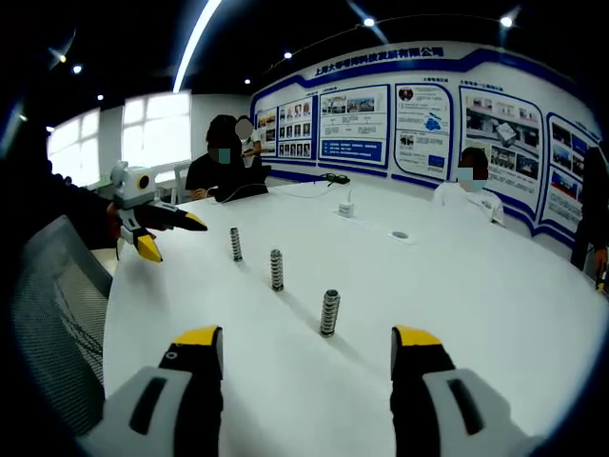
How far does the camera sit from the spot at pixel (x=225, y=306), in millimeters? Somewhere near 227 millimeters.
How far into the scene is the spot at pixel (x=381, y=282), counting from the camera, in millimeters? That's 283 millimeters.
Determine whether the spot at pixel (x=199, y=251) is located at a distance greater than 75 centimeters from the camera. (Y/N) N.
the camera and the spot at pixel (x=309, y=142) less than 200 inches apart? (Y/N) Y.
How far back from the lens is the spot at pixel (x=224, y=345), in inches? About 6.8 inches.
